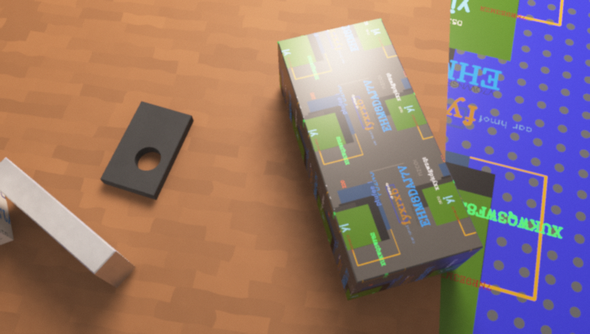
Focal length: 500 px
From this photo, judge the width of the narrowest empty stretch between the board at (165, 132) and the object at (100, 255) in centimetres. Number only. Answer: 3.4
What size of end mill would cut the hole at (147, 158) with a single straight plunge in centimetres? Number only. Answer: 2.2
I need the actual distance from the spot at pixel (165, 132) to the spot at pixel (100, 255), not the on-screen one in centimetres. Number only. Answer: 12.7
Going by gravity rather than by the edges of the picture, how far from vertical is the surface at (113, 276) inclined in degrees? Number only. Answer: 0
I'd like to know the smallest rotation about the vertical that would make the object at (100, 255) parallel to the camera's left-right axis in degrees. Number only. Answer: 38
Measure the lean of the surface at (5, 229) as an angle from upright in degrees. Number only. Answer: 0
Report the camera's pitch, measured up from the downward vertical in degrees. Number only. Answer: 25
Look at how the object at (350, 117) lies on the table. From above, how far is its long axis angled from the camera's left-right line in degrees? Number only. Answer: 74
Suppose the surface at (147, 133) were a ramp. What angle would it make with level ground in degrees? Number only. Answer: 0
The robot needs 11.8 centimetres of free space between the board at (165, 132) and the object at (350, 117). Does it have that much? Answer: No.
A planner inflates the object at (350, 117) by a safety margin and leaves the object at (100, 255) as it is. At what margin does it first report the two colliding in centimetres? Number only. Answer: 15.2
